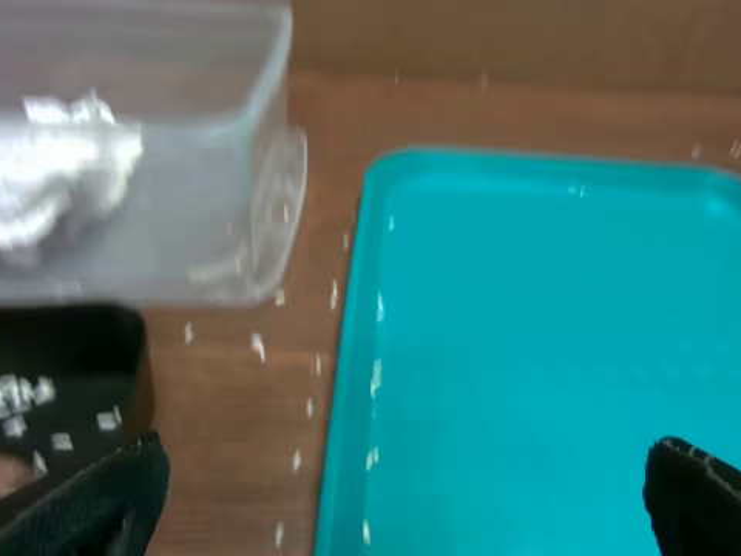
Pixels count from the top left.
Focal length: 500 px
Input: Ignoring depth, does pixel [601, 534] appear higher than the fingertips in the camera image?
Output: no
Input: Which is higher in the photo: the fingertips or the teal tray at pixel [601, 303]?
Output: the teal tray at pixel [601, 303]
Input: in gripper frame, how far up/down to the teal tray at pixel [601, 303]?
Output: 70 mm down
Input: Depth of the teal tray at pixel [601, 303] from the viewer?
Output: 294 mm
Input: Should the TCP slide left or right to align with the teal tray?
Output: right
